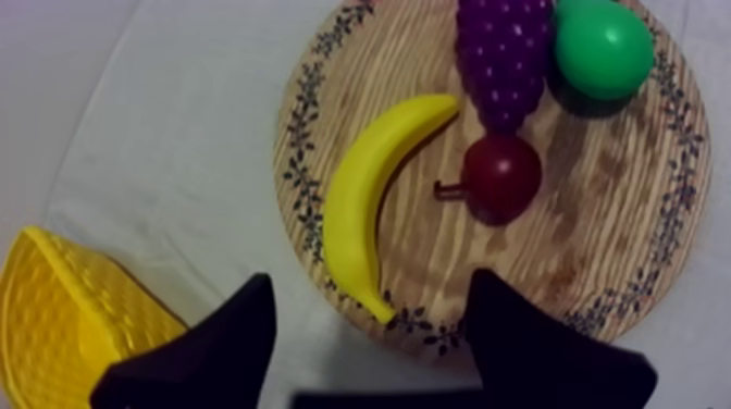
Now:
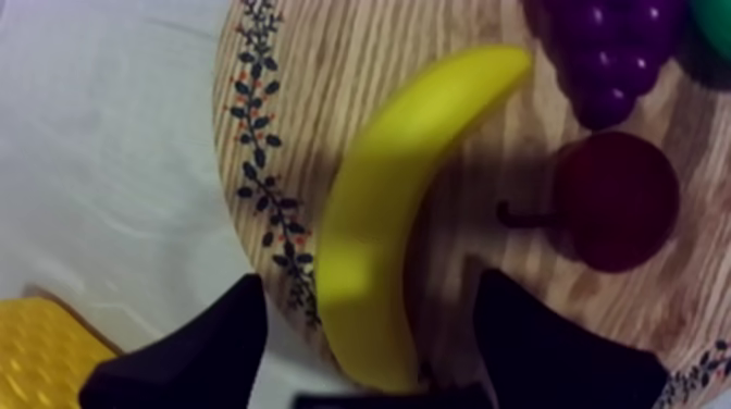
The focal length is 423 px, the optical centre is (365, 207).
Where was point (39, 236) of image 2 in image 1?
[117, 211]
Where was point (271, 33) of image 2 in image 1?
[317, 86]
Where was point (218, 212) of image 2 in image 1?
[267, 192]
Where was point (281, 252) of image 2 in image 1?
[304, 213]
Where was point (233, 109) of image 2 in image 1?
[289, 126]
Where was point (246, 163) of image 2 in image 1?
[291, 158]
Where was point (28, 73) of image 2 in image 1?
[135, 94]
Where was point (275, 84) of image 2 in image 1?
[316, 114]
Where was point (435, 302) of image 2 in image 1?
[397, 249]
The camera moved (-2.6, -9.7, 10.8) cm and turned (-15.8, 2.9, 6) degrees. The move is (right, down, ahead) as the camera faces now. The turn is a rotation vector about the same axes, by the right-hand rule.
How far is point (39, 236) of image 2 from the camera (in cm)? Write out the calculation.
Same point in image 1: (117, 211)
Lens distortion: too large to triangulate
Depth ≈ 26.7 cm
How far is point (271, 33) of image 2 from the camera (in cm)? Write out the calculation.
Same point in image 1: (317, 86)
Lens distortion: too large to triangulate
Depth ≈ 18.0 cm
